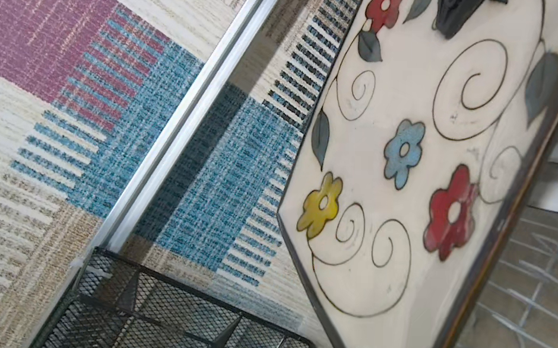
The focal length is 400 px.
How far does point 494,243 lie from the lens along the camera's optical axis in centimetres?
12.7

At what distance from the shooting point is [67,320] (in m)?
0.495

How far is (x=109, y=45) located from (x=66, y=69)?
0.051 metres

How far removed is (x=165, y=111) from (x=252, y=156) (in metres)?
0.117

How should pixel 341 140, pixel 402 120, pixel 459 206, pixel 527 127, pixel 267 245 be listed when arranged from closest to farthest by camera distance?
1. pixel 527 127
2. pixel 459 206
3. pixel 402 120
4. pixel 341 140
5. pixel 267 245

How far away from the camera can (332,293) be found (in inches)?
8.66

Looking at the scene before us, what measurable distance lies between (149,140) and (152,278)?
0.156m

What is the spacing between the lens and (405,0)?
24.6 cm

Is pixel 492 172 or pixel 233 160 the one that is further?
pixel 233 160

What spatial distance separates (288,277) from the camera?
59.3cm

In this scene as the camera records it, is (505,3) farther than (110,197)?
No

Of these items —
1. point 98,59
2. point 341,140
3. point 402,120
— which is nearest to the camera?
point 402,120

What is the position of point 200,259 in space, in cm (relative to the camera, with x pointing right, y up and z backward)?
(-9.7, -10.7, -57.0)

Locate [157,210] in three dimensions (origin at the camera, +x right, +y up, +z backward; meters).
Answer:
(-0.144, -0.044, -0.553)

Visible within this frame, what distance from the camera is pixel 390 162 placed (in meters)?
0.209

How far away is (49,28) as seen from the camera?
50.6 cm

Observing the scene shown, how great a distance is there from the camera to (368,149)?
0.766ft

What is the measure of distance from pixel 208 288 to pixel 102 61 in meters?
0.291

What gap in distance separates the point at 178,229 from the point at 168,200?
0.038 meters

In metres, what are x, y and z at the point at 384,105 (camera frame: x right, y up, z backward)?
(0.064, 0.039, -0.232)

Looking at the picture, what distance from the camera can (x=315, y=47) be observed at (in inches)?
22.54

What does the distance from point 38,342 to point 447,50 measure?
502 millimetres
